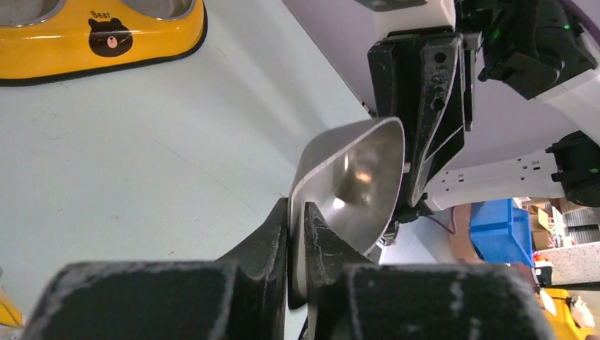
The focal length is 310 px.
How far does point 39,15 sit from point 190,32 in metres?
0.178

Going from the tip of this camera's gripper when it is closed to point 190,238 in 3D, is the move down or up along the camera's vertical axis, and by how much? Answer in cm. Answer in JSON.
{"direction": "down", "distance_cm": 7.3}

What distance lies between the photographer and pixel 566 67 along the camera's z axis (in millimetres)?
275

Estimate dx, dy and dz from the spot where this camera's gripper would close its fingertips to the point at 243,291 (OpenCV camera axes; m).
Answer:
(-0.006, 0.000, -0.106)

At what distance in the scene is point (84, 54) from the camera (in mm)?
353

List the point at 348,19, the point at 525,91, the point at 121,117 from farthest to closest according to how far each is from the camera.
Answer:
1. the point at 348,19
2. the point at 121,117
3. the point at 525,91

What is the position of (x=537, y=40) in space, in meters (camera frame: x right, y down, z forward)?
(0.207, -0.115, 0.265)

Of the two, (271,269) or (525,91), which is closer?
(271,269)

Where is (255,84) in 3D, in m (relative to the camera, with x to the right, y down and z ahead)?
(-0.085, -0.156, 0.551)

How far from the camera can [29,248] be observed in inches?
11.71

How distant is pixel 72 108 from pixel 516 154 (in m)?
0.896

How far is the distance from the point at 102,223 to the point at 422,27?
377mm

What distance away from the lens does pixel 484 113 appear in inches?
28.59

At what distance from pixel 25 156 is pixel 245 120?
0.287 meters

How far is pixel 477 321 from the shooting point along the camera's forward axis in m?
0.030

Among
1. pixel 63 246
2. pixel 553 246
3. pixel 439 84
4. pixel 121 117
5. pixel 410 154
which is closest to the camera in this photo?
pixel 439 84

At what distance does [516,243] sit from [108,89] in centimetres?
97.5

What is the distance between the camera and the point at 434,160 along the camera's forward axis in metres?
0.259

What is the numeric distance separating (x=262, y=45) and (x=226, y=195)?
31.4 centimetres

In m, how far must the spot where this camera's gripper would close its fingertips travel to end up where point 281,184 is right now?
0.384

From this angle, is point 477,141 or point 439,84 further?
point 477,141

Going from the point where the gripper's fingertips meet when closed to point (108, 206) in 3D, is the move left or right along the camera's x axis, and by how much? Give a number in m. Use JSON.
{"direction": "left", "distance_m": 0.223}

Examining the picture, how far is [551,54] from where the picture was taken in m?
0.267

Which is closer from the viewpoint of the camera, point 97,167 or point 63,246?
point 63,246

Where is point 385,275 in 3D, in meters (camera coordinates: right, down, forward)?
(0.009, 0.012, 0.034)

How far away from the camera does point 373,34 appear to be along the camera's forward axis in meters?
0.708

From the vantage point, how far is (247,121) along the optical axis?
51.8 cm
